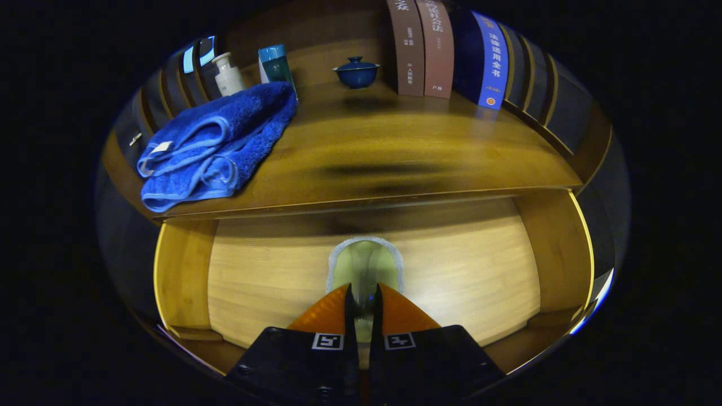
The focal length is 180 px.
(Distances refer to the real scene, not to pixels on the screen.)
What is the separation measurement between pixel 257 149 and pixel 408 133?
0.13 m

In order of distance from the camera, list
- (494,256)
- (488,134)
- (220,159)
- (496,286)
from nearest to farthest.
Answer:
(220,159)
(488,134)
(496,286)
(494,256)

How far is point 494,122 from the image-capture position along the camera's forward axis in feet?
0.52

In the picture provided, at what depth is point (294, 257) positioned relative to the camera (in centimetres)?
20.3

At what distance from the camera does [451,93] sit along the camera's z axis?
213mm

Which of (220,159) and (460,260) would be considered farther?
(460,260)

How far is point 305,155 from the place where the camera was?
0.14 meters

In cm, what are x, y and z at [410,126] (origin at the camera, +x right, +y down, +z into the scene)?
(4.2, -9.1, 15.4)

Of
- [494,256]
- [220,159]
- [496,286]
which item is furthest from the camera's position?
[494,256]

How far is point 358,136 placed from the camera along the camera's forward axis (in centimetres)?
14.9

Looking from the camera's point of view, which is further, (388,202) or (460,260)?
(460,260)

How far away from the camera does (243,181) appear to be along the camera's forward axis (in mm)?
118

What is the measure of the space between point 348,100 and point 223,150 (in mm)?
175

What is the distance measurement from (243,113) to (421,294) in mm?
255

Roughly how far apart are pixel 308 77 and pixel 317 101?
168 millimetres

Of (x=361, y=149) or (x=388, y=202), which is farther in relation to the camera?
(x=361, y=149)

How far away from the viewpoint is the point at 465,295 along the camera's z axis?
164 millimetres

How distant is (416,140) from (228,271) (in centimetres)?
29.3

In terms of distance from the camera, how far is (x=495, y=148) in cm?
13.0

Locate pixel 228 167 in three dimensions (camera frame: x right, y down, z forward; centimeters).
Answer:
(-9.8, -3.5, 10.3)

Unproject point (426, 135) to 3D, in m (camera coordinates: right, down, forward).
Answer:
(0.053, -0.075, 0.143)

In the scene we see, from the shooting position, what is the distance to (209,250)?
0.675 ft

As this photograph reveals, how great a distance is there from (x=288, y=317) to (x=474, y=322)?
0.21m
